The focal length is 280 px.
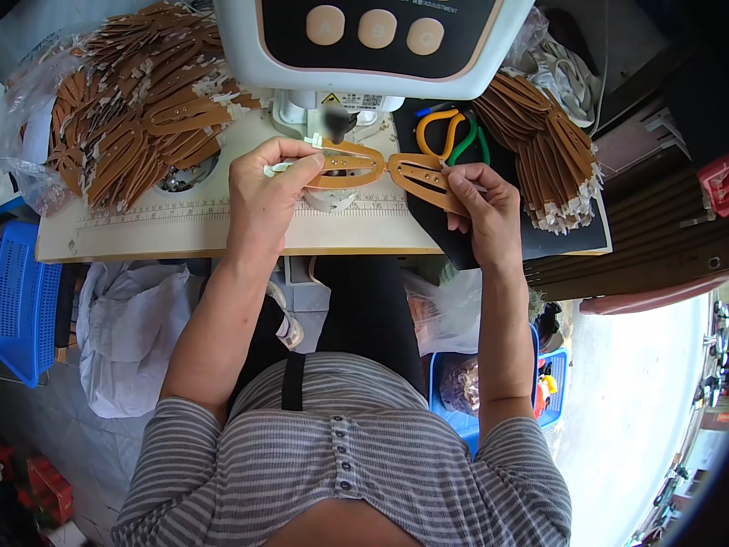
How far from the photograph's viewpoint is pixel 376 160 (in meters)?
0.25

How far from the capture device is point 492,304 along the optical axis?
29.5cm

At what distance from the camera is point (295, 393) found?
1.026ft

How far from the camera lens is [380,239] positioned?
0.30 metres

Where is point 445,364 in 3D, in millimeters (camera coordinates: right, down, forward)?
(309, 338, 988)

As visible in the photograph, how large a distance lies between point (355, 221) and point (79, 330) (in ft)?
2.17

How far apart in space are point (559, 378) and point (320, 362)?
5.146 ft

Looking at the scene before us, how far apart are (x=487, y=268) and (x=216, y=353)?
0.935 feet

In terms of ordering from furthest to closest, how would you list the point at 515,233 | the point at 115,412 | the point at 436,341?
the point at 436,341 > the point at 115,412 > the point at 515,233

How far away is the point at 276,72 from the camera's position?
0.07 meters

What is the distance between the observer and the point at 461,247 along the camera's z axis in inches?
11.88

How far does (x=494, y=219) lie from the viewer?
0.790ft

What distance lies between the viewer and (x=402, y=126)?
316 millimetres

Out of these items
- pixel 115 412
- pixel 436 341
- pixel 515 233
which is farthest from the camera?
pixel 436 341

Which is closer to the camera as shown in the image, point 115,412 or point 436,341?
point 115,412

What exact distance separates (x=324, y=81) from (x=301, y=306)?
952 mm

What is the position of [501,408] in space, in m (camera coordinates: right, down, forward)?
(0.182, 0.172, 0.302)

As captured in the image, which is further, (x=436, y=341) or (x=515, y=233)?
(x=436, y=341)

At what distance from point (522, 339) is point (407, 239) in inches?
7.16

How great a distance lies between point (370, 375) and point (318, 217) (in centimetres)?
24.0

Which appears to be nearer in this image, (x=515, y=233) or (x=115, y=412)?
(x=515, y=233)

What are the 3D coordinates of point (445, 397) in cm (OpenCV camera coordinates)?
(31.1, 45.7, 93.9)

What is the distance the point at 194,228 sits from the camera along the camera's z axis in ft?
0.86
